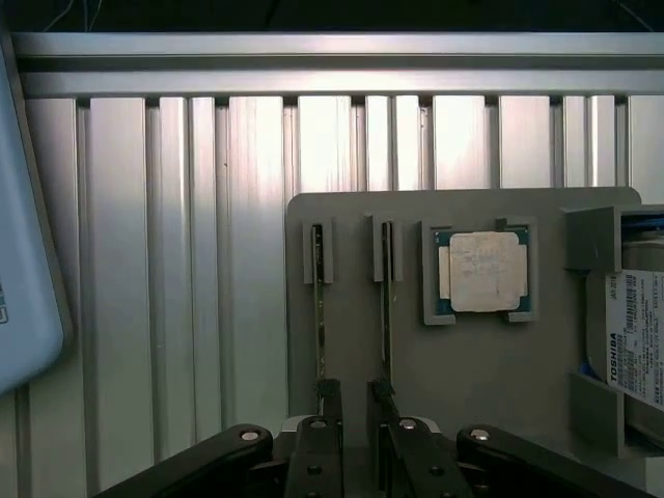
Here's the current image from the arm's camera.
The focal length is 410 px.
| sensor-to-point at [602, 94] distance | 25 cm |
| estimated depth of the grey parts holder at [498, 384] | 23 cm |
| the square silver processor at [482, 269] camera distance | 22 cm |
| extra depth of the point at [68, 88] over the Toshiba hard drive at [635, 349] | 4 cm |
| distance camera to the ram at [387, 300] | 21 cm |
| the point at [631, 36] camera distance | 25 cm |
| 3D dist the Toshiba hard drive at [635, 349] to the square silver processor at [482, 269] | 8 cm |
